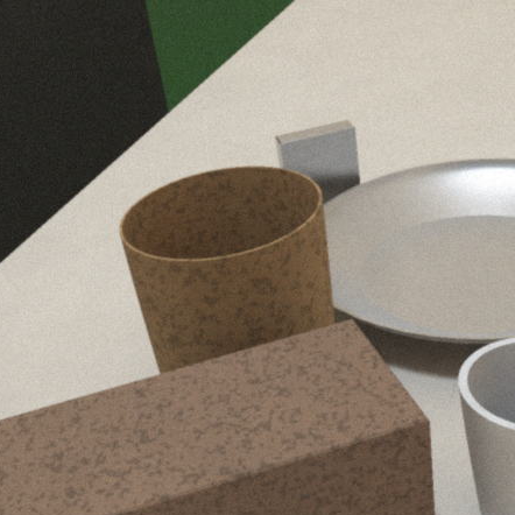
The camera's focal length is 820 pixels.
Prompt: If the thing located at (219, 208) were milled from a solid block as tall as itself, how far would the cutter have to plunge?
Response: 9.1 centimeters.

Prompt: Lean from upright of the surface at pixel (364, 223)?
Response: 61 deg.

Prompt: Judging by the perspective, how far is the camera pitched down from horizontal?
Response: 29 deg.

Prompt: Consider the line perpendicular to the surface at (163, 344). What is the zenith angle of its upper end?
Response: 88 deg.

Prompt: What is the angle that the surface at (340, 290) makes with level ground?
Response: 29 deg.

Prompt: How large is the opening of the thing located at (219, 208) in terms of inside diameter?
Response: 8.6 centimeters.

